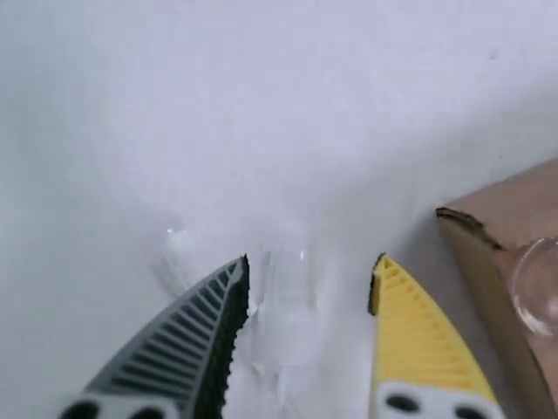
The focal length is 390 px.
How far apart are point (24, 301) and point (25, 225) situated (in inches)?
1.29

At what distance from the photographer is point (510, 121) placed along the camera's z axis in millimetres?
144

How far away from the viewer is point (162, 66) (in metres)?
0.161

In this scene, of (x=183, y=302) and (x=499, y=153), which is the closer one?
(x=183, y=302)

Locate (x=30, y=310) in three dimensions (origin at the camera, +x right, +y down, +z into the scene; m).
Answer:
(-0.107, 0.043, 0.169)

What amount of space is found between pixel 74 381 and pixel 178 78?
0.134 meters

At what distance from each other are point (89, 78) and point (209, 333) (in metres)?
0.125

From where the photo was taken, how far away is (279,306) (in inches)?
6.06

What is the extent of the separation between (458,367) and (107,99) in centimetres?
15.8

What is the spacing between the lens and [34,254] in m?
0.169

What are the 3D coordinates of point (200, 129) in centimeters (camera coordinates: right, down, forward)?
(-3.2, -3.3, 15.9)

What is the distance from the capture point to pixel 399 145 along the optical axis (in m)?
0.148

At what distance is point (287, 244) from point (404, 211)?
46mm

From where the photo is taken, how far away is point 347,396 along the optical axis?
0.150m

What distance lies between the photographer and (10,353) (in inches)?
6.72

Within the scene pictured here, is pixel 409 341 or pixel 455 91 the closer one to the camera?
pixel 409 341

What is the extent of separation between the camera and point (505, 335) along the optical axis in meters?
0.126

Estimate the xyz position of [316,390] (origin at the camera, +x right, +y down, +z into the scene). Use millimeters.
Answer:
(14, 69, 153)

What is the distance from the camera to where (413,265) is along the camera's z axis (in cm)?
15.0

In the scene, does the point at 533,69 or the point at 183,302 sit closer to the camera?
the point at 183,302

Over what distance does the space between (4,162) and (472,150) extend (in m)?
0.192
